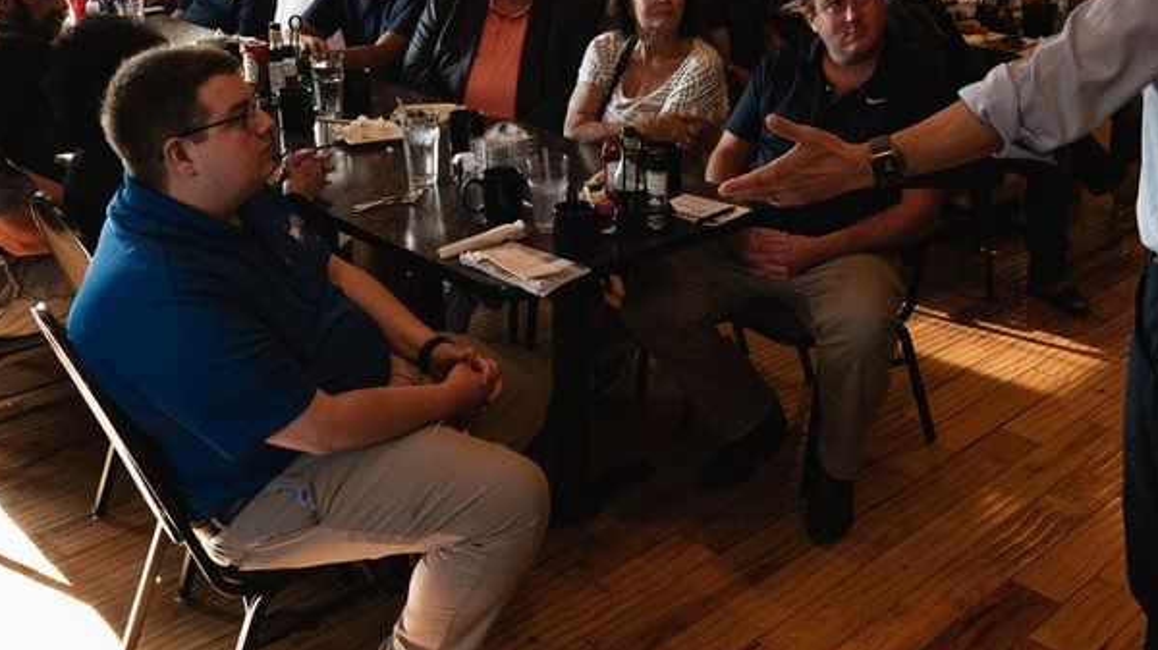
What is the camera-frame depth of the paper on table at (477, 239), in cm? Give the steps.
Edge pixels: (438, 253), (528, 227)
Actual size parallel to the image plane ~ 19.5 cm
Apparent size = sqrt((528 - 438)**2 + (253 - 227)**2) = 94 px
Focal length ~ 1210 px
Distance = focal length * actual size / apparent size = 1210 * 19.5 / 94 = 251.0 cm
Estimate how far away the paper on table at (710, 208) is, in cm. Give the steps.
Edge pixels: (670, 200), (739, 218)
Actual size parallel to the image plane ~ 15.9 cm
Apparent size = sqrt((739 - 670)**2 + (218 - 200)**2) = 71 px
Distance = focal length * actual size / apparent size = 1210 * 15.9 / 71 = 271.0 cm
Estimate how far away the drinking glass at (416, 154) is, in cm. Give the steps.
Edge pixels: (414, 105), (429, 189)
Actual size parallel to the image plane ~ 20.7 cm
Apparent size = sqrt((429 - 414)**2 + (189 - 105)**2) = 85 px
Distance = focal length * actual size / apparent size = 1210 * 20.7 / 85 = 294.7 cm
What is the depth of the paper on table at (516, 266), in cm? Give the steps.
Edge pixels: (460, 257), (586, 271)
Actual size parallel to the image plane ~ 25.1 cm
Apparent size = sqrt((586 - 460)**2 + (271 - 257)**2) = 127 px
Distance = focal length * actual size / apparent size = 1210 * 25.1 / 127 = 239.1 cm
